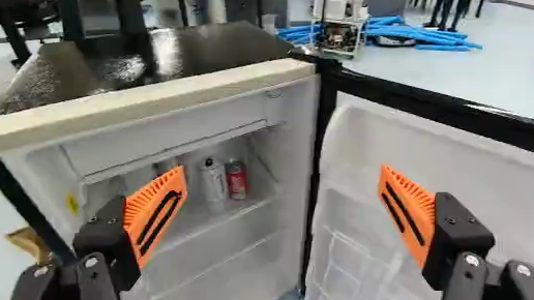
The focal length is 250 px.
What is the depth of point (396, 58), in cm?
275.9
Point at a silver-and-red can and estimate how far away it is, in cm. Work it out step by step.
Pixel: (235, 170)
Edge pixels: (236, 160), (236, 199)
Span in the image = 199 − 160 = 39 px
True span ≈ 10.4 cm
Depth = focal length × true span ÷ span in the image = 250 × 10.4 ÷ 39 = 66.7 cm
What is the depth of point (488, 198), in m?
0.29
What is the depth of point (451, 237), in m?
0.11
